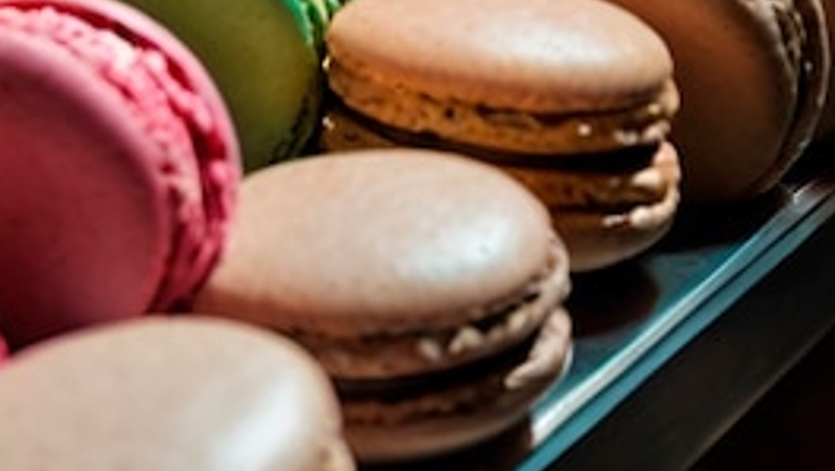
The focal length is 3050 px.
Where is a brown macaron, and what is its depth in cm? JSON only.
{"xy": [403, 292], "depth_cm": 35.1}
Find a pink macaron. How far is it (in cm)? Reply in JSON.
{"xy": [49, 153], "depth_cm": 35.5}
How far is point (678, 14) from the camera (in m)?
0.411
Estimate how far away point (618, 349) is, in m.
0.380
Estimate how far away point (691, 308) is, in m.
0.390
